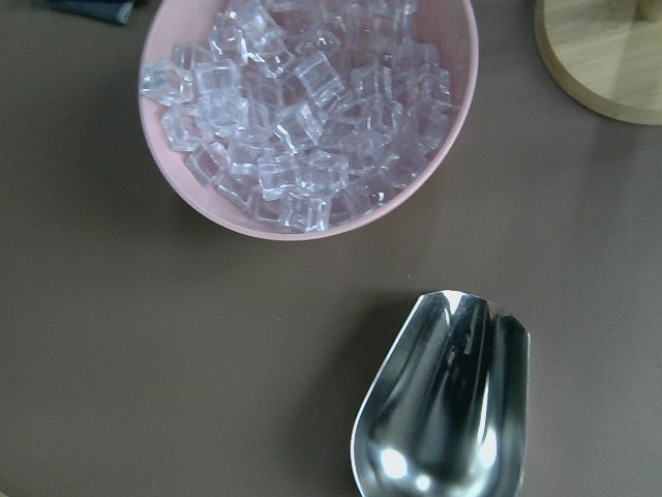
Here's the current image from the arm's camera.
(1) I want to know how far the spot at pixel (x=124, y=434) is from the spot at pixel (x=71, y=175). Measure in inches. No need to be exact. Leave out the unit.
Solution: 10
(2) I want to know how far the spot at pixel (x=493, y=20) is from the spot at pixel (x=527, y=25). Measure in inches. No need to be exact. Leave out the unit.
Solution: 1
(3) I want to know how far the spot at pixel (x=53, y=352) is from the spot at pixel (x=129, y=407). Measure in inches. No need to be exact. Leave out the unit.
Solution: 4
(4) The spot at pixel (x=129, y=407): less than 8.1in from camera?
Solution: no
